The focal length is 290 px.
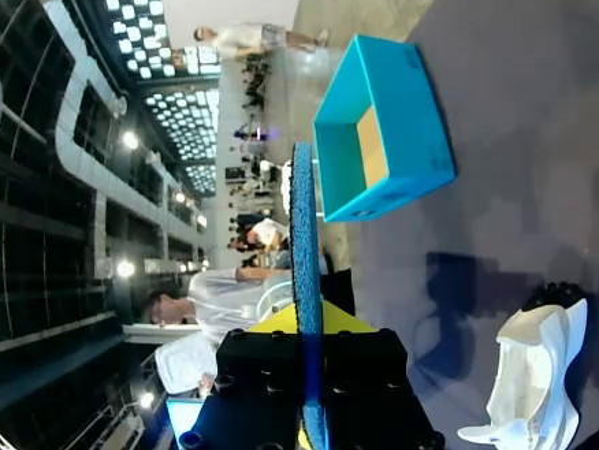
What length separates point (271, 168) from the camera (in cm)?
482.8

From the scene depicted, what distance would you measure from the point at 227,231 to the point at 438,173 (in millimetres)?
7659

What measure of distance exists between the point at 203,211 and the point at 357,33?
7.071 m

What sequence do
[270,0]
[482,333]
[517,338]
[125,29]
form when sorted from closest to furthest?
[517,338] → [482,333] → [270,0] → [125,29]

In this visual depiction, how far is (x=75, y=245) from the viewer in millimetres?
4679

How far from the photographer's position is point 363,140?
0.784 metres

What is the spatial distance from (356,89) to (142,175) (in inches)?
330.03

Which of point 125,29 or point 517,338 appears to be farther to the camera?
point 125,29

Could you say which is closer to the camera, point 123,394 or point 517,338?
point 517,338

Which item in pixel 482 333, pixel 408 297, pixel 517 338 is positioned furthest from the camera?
pixel 408 297

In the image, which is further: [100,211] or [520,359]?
[100,211]

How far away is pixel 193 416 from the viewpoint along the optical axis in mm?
1670

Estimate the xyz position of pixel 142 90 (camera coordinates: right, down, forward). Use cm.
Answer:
(-457.9, -371.1, 674.7)

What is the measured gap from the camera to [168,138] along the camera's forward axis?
25.732 feet

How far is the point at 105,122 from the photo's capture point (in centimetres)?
564.9

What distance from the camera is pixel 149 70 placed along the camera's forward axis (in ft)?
20.752

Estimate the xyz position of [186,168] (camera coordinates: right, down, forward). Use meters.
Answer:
(-3.431, -1.634, 8.139)

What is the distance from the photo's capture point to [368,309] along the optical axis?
0.858 meters

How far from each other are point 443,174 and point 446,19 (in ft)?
0.955

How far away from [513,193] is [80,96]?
7.021 metres

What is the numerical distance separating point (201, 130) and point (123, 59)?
10.620 feet

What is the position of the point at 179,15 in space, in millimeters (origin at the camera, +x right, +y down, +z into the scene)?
(-2523, -4148, 4334)

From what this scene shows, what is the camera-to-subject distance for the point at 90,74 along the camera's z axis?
461.9cm
